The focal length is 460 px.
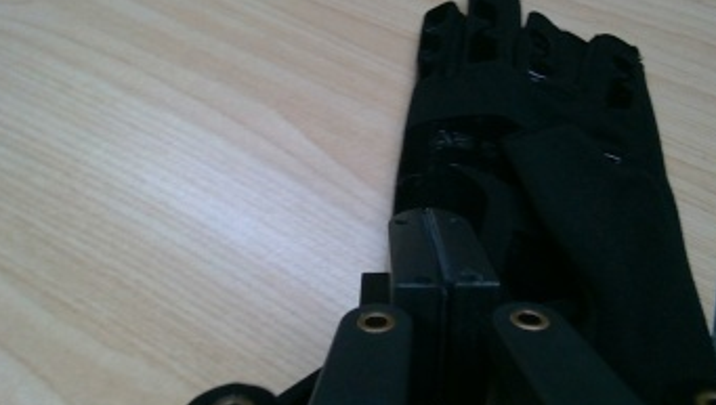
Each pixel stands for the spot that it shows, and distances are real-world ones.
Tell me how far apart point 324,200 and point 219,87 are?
0.07 meters

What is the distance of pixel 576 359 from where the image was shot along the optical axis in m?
0.06

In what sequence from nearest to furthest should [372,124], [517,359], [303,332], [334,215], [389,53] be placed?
[517,359] < [303,332] < [334,215] < [372,124] < [389,53]

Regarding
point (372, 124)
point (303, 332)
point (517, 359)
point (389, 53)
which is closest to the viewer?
point (517, 359)

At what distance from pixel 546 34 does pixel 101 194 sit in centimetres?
18.5

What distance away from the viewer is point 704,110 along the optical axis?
7.31 inches

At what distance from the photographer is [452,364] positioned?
0.07 m

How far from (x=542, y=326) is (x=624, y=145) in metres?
0.12

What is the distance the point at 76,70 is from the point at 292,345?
0.471ft

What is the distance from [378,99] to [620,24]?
131 millimetres

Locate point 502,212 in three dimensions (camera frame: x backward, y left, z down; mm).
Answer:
(-133, -43, 3)

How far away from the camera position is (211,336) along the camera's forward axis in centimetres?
13.2

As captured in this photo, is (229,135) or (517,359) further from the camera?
(229,135)

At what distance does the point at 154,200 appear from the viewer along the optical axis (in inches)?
6.15

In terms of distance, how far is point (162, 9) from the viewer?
8.26 inches

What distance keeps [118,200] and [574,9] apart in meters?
0.22

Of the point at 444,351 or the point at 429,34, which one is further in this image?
the point at 429,34

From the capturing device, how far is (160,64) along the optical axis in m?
0.19

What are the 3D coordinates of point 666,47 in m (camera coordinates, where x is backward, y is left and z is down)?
(-0.206, -0.145, -0.073)

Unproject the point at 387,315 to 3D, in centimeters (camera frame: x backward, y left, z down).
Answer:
(-6.9, -0.5, 1.7)

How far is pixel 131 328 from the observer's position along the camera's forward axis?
133 millimetres

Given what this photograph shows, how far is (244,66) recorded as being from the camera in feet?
0.63

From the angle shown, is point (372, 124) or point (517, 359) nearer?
point (517, 359)
